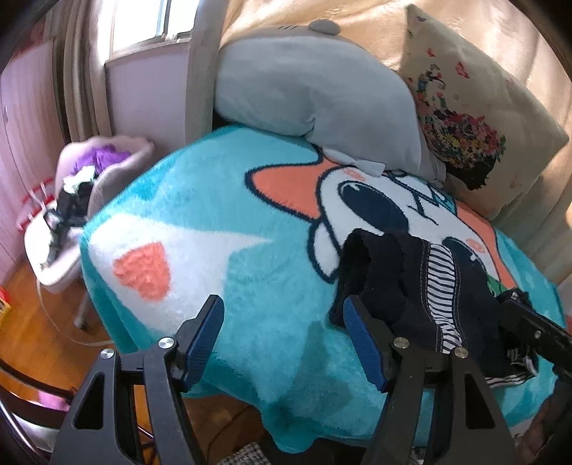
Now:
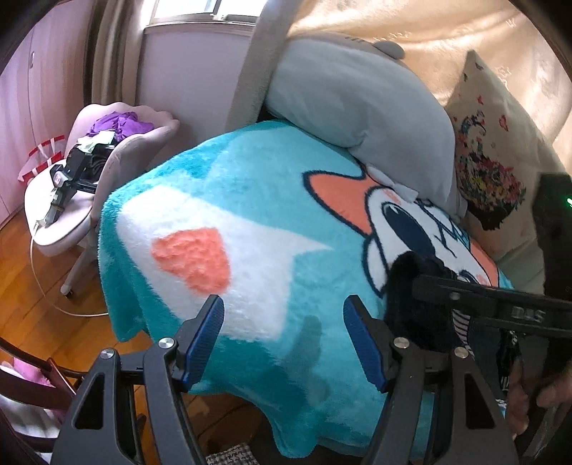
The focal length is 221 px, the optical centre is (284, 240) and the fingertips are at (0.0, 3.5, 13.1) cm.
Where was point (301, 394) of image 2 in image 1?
[253, 387]
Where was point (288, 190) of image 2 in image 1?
[229, 192]
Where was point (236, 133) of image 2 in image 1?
[184, 149]
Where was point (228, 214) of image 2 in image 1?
[172, 226]
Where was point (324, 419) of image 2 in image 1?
[288, 412]
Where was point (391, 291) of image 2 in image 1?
[346, 275]
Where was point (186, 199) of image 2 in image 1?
[137, 220]
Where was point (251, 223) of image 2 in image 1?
[191, 231]
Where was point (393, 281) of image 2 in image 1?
[346, 264]
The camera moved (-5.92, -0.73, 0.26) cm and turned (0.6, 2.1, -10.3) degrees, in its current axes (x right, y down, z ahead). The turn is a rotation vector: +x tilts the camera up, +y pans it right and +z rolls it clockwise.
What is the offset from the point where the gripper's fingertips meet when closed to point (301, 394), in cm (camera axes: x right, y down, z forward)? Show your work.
Match in image 1: (253, 387)
Lens distortion: too large to triangulate
Depth ≈ 12.3 cm
Right of the camera ≈ 1.2 cm
Down from the camera ≈ 10.5 cm
Offset = (right, down, depth) − fingertips = (1.2, 10.5, 12.3) − (0.0, 3.5, 13.1) = (1.2, 7.0, -0.8) cm
Between the fingers? no
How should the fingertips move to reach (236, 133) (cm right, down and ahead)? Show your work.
Match in image 1: (184, 149)
Lens distortion: too large to triangulate
Depth ≈ 25.1 cm
Right of the camera ≈ -6.1 cm
Down from the camera ≈ -13.5 cm
Offset = (right, down, depth) − fingertips = (-6.1, -13.5, 25.1) − (0.0, 3.5, 13.1) = (-6.1, -17.0, 12.0) cm
Between the fingers? no
